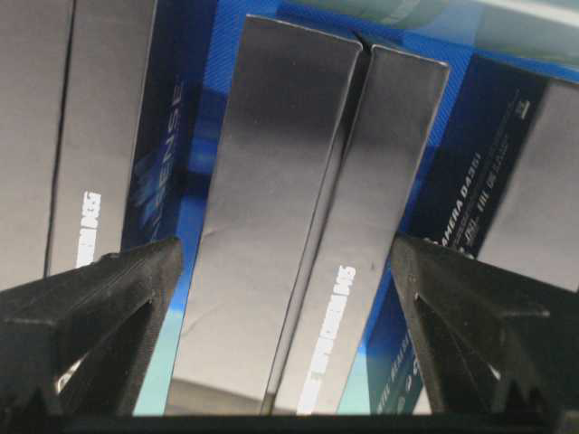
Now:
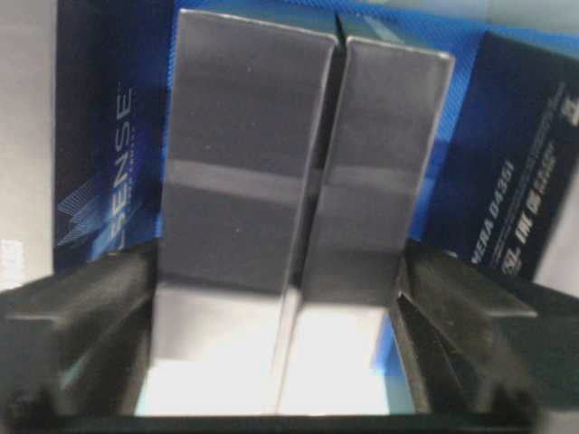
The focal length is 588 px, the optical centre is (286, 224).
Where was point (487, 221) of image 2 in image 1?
[458, 200]
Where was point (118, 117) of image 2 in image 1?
[173, 103]
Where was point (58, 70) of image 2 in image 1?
[148, 60]
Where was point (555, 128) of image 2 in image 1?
[510, 123]
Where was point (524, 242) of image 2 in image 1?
[482, 211]
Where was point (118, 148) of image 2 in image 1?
[169, 130]
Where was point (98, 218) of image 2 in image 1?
[152, 185]
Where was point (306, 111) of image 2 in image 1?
[331, 99]
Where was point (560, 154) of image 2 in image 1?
[511, 141]
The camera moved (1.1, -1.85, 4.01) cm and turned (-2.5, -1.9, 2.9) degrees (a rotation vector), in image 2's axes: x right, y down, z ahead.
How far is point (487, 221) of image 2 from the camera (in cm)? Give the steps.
Match in image 1: (458, 200)
Lens distortion: small
With the camera's turn undone = (458, 200) rotated by (2.5, 1.9, -2.9) degrees = (478, 165)
Parallax in y = 165 - 221 = -56 px
Pixels from centre = 165 - 224 = -59 px
Depth = (focal length · move down - pixels from centre · move ahead) / parallax = (588 · (-1.85) - (-59) · 4.01) / (-56) = (-1087.8 - (-236.59)) / (-56) = -851.21 / (-56) = 15.2 cm
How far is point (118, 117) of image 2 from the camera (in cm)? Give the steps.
Match in image 1: (173, 103)
Lens distortion: small
With the camera's turn undone = (173, 103) rotated by (2.5, 1.9, -2.9) degrees = (185, 82)
Parallax in x = 185 - 118 = 67 px
Pixels from centre = 185 - 286 = -101 px
Depth = (focal length · move right - pixels from centre · move ahead) / parallax = (588 · 1.1 - (-101) · 4.01) / 67 = (646.8 - (-405.01)) / 67 = 1051.81 / 67 = 15.7 cm
